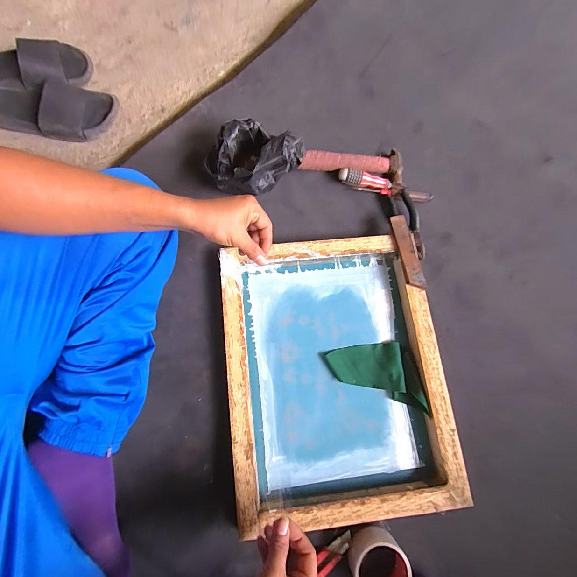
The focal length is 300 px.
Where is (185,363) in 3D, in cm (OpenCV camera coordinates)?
(-19.0, 13.9, 55.2)

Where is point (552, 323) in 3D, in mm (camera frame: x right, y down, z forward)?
(527, 70, 600)

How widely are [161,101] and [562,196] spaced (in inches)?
36.23

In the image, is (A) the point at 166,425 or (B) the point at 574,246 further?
(B) the point at 574,246

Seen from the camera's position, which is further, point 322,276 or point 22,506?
point 322,276

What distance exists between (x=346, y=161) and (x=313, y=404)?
0.49 m

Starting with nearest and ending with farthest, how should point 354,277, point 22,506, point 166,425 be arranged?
point 22,506, point 166,425, point 354,277

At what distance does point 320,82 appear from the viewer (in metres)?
0.69

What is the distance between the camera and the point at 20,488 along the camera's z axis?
1.248 feet

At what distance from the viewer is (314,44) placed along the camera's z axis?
698 mm

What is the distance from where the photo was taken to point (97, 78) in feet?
2.26

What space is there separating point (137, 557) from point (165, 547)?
40mm

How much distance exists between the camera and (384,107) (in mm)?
679

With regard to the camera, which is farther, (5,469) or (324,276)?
(324,276)

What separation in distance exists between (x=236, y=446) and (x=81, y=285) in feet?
1.12

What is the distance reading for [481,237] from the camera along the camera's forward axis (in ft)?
2.06

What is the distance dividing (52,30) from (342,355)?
987mm

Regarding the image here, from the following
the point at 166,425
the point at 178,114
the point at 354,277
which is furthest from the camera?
the point at 178,114

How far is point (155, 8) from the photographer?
77.3cm

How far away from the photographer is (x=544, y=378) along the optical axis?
0.57 metres

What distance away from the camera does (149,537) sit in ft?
1.53

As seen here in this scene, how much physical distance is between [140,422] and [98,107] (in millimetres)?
652

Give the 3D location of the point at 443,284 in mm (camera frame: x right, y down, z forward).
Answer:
(314, -9, 608)
